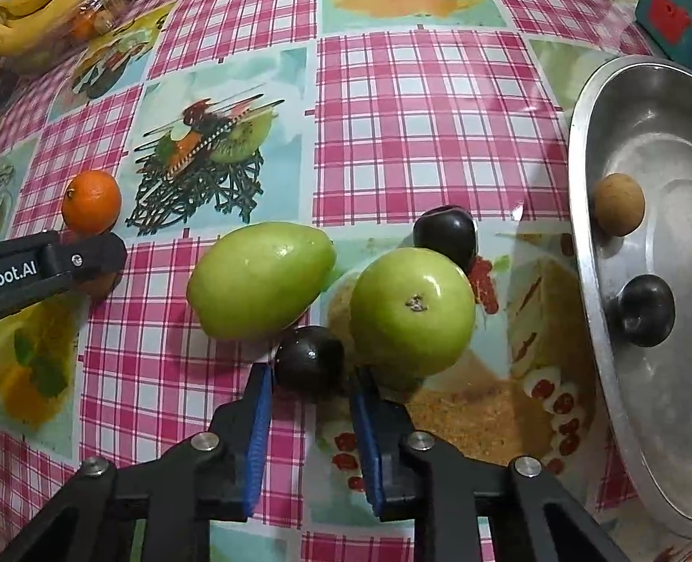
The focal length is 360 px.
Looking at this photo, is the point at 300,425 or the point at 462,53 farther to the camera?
the point at 462,53

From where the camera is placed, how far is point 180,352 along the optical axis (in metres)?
0.14

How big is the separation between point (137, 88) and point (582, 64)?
28.5 cm

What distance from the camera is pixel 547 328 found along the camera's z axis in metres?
0.12

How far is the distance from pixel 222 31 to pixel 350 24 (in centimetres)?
8.9

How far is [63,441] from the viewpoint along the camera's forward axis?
136mm

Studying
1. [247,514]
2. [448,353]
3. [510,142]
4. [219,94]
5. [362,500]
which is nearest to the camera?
[247,514]

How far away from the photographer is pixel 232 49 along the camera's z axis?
18.4 centimetres

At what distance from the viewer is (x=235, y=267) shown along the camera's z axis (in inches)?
4.29

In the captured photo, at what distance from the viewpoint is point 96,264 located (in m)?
0.13

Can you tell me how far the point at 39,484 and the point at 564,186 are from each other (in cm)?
32.1

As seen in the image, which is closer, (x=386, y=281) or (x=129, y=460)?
(x=386, y=281)

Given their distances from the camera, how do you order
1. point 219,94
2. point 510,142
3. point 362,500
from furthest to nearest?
point 219,94 > point 510,142 > point 362,500

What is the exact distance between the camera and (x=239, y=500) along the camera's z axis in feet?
0.20

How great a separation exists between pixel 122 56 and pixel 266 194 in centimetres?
21.0

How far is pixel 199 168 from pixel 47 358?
5.59 inches

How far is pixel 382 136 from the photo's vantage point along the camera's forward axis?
15.2 cm

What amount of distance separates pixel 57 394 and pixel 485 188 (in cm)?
23.8

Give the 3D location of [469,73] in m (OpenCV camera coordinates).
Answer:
(0.066, -0.105, 0.155)

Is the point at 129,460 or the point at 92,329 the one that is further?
the point at 92,329

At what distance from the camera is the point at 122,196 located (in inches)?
6.66

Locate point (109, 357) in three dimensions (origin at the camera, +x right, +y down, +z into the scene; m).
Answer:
(-0.114, 0.038, 0.146)

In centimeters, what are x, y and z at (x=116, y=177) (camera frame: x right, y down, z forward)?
(-13.3, -6.2, 17.4)
